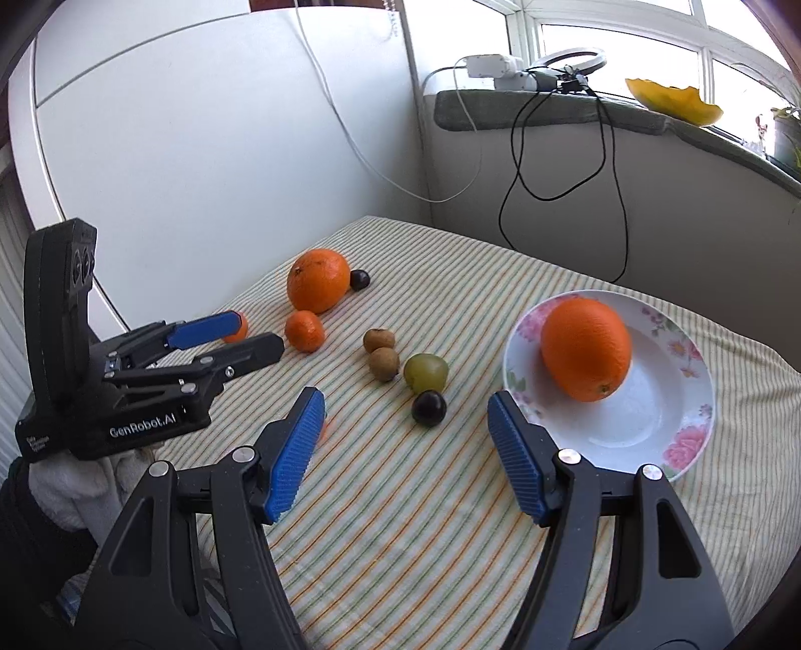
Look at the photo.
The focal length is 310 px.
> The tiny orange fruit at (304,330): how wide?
~4.0 cm
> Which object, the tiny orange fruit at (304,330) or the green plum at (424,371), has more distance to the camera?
the tiny orange fruit
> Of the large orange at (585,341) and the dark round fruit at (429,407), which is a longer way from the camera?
the dark round fruit
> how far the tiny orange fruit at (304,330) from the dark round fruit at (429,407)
~13.3 cm
